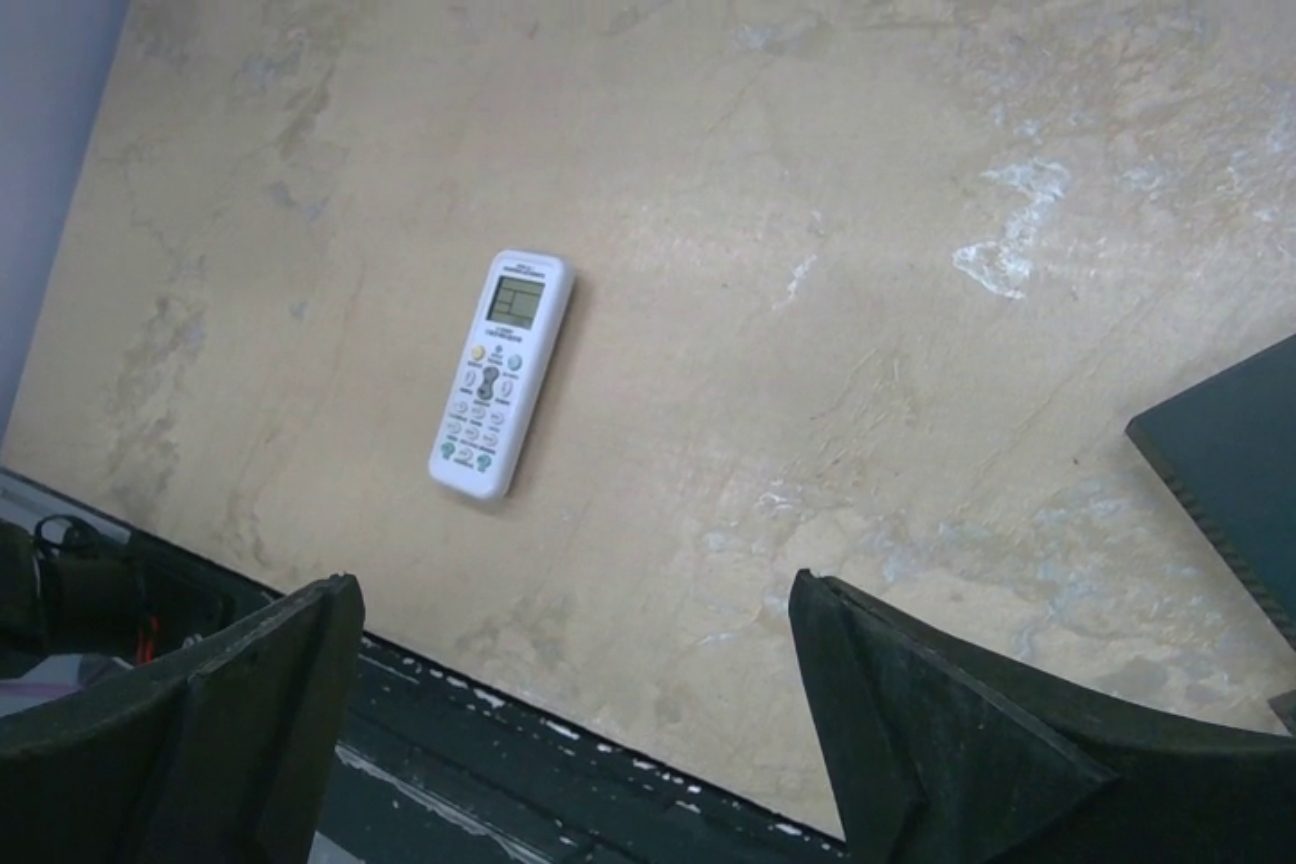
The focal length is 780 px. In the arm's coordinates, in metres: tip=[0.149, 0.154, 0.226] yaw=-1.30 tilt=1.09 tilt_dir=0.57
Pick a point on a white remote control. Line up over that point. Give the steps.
White remote control: pixel (512, 337)
Where the gripper would land: (832, 592)
Offset right in the image ~ -0.150 m
Offset up in the image ~ 0.132 m
Image right, in the arm's axes = (cos(yaw), sin(yaw)) = (cos(-1.30), sin(-1.30)) = (0.267, -0.964)
Image up, in the arm's axes = (-sin(yaw), cos(yaw)) = (0.964, 0.267)
Move = offset right * image right + offset up * image up = -0.150 * (0.267, -0.964) + 0.132 * (0.964, 0.267) = (0.087, 0.180) m
Goal = tip + move = (0.149, 0.154) + (0.087, 0.180) = (0.236, 0.334) m
Distance to move = sqrt(0.087**2 + 0.180**2) = 0.200 m
Lined up to begin with (within 0.02 m)? 0.200 >= 0.02, so no
